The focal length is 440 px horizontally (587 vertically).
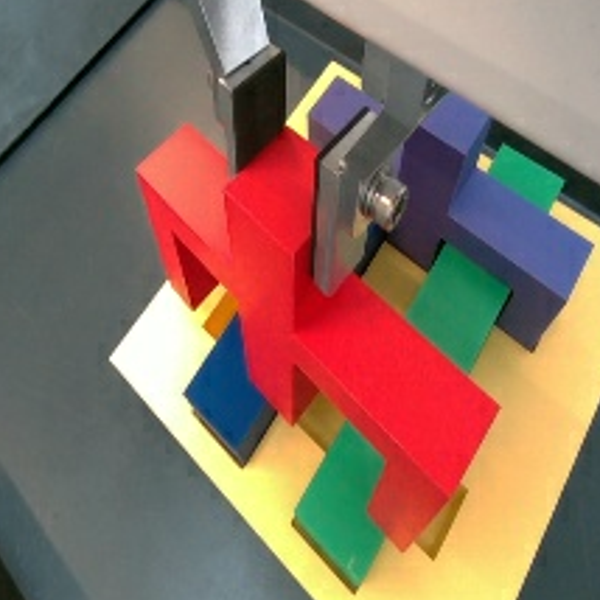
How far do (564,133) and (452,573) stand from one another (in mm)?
188

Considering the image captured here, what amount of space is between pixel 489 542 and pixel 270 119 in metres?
0.181

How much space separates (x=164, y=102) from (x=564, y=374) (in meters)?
0.355

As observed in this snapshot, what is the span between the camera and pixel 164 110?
0.399m

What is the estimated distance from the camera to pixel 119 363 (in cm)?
25.6

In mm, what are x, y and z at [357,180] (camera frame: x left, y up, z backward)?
(-15, 23, -115)

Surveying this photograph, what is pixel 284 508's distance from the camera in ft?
0.732

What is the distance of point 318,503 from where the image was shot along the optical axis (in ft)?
0.641

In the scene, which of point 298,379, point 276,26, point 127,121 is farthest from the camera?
point 276,26

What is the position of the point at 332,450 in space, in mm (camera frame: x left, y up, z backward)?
(-15, -52, -203)

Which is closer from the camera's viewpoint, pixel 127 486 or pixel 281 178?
pixel 281 178

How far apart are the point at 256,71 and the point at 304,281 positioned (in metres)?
0.050

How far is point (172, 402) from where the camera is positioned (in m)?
0.246

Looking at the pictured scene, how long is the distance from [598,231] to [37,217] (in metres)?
0.415

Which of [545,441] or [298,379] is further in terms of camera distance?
[545,441]

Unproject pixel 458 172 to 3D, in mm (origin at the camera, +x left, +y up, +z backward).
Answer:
(-73, 44, -210)

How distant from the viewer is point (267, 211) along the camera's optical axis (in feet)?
0.451

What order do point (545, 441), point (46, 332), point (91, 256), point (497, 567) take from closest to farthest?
point (497, 567) → point (545, 441) → point (46, 332) → point (91, 256)

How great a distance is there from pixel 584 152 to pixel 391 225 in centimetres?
5.8

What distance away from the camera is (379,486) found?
0.171 metres

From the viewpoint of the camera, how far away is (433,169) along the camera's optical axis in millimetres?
220

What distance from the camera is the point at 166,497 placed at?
279 mm
